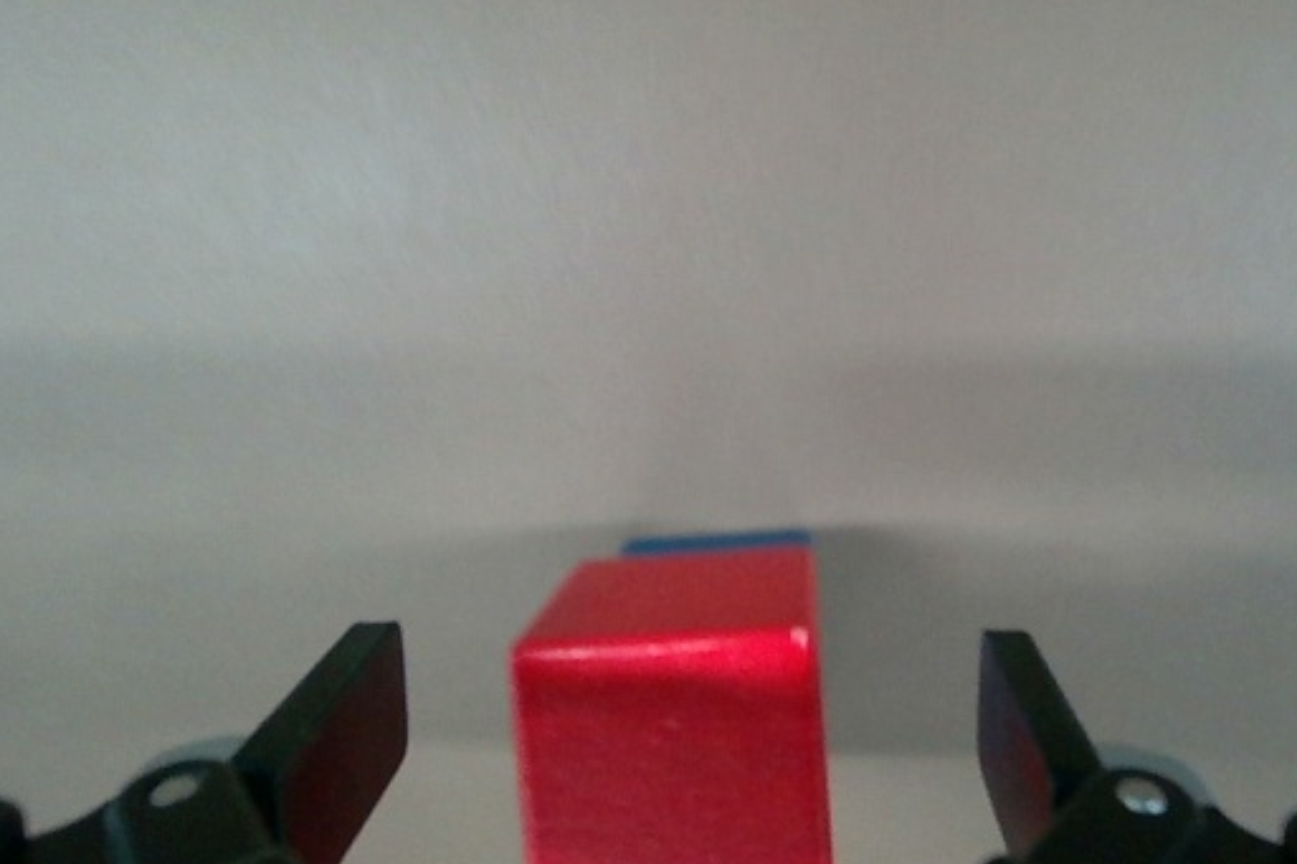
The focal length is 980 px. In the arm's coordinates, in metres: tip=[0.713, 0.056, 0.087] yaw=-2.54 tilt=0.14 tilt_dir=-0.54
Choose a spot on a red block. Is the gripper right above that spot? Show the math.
Red block: pixel (677, 756)
Going straight down, the gripper lands at: (703, 651)
Error right in the picture ≈ -0.005 m
Error up in the picture ≈ -0.017 m
Picture right, in the arm's axes = (cos(yaw), sin(yaw)) = (cos(-2.54), sin(-2.54)) = (-0.824, -0.566)
Picture up, in the arm's axes = (-sin(yaw), cos(yaw)) = (0.566, -0.824)
Move = error right × picture right + error up × picture up = -0.005 × (-0.824, -0.566) + (-0.017) × (0.566, -0.824) = (-0.006, 0.017) m
Target = tip + move = (0.713, 0.056) + (-0.006, 0.017) = (0.707, 0.073) m
Distance to move = √((-0.006)² + 0.017²) = 0.018 m
Lined up (within 0.02 m)? 0.018 < 0.02, so yes
